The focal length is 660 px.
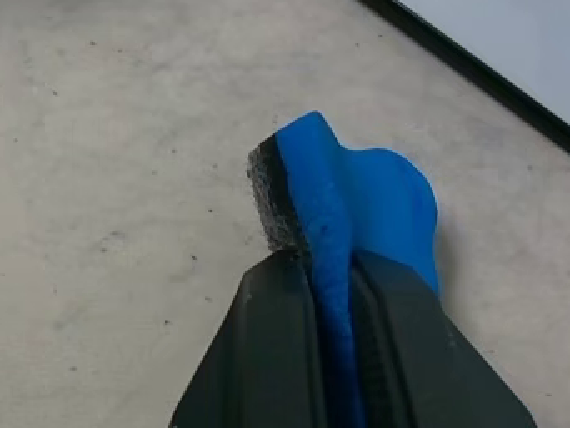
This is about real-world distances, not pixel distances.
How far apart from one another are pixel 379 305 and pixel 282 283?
1.3cm

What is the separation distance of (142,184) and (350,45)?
0.066 metres

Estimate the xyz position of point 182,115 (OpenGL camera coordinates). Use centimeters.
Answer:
(-2.4, 2.3, -15.1)

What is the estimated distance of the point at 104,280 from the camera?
0.414 ft

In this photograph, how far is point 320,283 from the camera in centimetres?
8.7

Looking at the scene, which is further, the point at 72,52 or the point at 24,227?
the point at 72,52

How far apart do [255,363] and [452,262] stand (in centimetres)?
7.6

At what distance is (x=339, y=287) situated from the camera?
86mm

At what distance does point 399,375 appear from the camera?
6.9cm

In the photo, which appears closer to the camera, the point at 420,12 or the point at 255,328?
the point at 255,328

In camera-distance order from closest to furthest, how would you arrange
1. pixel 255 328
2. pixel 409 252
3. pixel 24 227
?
pixel 255 328
pixel 409 252
pixel 24 227

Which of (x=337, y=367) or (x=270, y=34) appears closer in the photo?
(x=337, y=367)

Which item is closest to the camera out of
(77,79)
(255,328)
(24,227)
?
(255,328)

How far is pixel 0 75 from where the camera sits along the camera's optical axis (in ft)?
0.497

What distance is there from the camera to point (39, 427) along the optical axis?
0.109 meters

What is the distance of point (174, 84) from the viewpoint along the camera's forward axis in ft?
0.510

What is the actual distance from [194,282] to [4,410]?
0.041m

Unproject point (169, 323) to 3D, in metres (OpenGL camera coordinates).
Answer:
(-0.022, -0.021, -0.123)

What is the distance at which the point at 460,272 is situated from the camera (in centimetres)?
13.5

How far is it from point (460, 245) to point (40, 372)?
0.281 ft

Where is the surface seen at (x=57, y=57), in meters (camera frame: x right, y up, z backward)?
(-0.055, 0.038, -0.156)

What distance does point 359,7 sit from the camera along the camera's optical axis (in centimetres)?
17.6

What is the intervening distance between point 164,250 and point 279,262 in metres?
0.047
